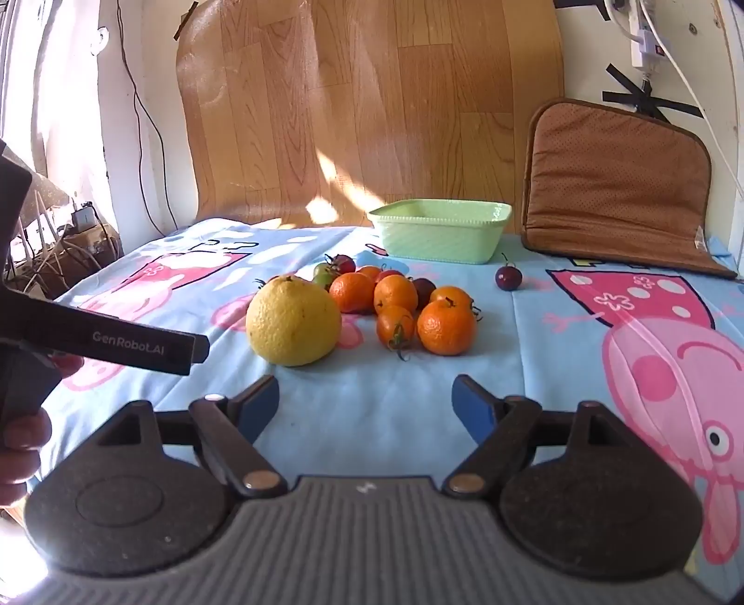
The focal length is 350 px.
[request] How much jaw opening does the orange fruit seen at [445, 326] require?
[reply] About 40 millimetres.
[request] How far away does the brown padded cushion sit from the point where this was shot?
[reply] About 429 millimetres.
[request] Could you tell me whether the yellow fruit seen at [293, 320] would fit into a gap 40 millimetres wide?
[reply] No.
